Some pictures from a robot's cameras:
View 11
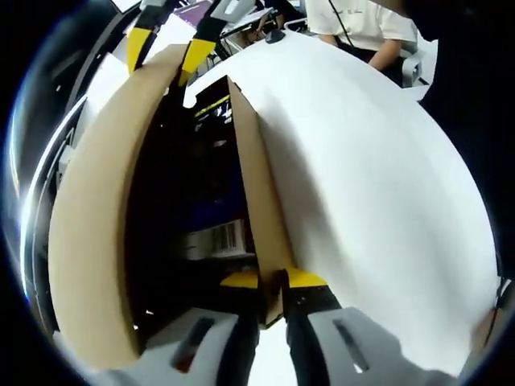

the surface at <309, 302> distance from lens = 7 cm
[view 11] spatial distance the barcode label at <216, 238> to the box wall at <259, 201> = 5 cm
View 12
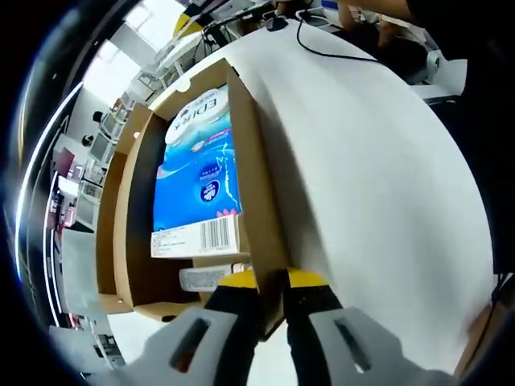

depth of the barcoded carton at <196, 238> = 13 cm
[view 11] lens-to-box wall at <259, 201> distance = 13 cm
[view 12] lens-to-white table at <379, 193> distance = 14 cm
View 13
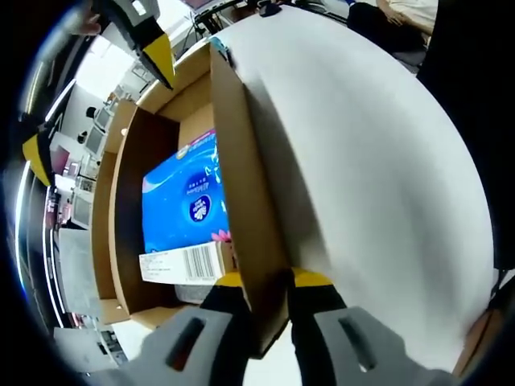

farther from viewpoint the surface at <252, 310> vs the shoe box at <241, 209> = the shoe box at <241, 209>
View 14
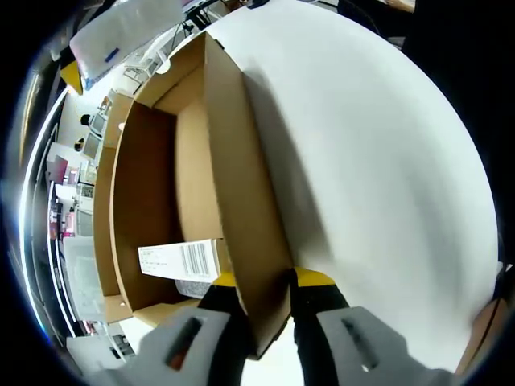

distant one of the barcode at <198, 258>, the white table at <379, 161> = the white table
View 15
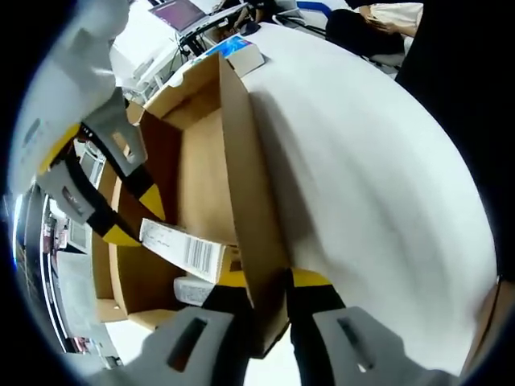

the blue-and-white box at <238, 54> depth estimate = 22 cm
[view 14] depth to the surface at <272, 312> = 8 cm
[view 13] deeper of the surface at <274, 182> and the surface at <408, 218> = the surface at <274, 182>
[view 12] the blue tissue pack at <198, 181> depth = 15 cm
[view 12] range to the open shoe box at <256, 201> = 12 cm
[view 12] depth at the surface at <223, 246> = 12 cm
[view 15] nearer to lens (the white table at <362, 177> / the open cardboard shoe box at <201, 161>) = the white table
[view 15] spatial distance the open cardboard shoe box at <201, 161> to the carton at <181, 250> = 14 cm
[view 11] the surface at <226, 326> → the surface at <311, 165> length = 19 cm
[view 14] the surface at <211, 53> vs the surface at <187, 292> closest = the surface at <211, 53>
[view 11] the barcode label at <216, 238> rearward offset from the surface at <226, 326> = 9 cm
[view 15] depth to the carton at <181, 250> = 11 cm
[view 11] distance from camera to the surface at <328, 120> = 21 cm
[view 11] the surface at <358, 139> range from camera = 18 cm
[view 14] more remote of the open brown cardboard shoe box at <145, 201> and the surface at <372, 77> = the open brown cardboard shoe box at <145, 201>
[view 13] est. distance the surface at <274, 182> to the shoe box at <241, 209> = 8 cm
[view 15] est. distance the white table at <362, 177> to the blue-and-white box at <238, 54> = 28 cm
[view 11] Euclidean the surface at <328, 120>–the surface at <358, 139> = 5 cm
